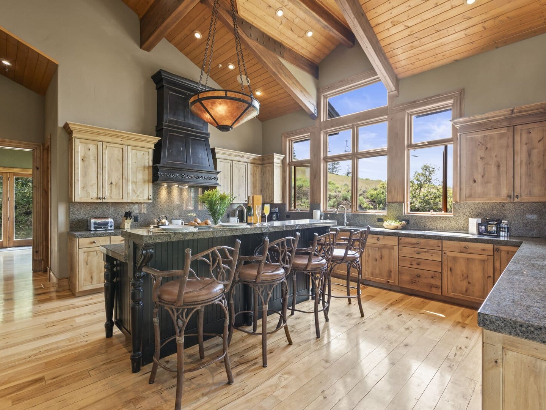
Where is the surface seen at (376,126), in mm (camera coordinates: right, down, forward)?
(1959, -1470, 5183)

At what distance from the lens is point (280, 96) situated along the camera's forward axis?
6.16 meters

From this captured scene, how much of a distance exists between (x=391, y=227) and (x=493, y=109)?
2.13 m

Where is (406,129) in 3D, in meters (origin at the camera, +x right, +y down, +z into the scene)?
(2.27, -1.29, 4.67)

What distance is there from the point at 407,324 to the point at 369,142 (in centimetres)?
340

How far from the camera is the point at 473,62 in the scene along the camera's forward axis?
400cm

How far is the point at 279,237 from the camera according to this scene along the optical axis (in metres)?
3.31

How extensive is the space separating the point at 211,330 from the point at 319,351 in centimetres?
106

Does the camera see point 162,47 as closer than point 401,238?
No

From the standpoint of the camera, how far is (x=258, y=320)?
311 centimetres

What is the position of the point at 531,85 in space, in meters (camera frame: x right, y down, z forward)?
(3.35, -1.54, 3.54)

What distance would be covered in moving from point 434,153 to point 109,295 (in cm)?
487

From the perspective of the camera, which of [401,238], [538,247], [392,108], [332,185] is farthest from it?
[332,185]

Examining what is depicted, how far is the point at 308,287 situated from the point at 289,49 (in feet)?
14.9

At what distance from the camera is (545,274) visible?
59.5 inches

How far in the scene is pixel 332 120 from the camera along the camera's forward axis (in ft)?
18.9

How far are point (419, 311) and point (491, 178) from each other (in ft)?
6.46

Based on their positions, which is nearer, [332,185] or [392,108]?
[392,108]

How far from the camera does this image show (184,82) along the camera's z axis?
531 cm

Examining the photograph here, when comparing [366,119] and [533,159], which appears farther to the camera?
[366,119]

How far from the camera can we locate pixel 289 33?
16.6 ft

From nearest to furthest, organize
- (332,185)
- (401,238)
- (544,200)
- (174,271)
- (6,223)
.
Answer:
1. (174,271)
2. (544,200)
3. (401,238)
4. (332,185)
5. (6,223)

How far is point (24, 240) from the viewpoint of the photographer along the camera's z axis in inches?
329
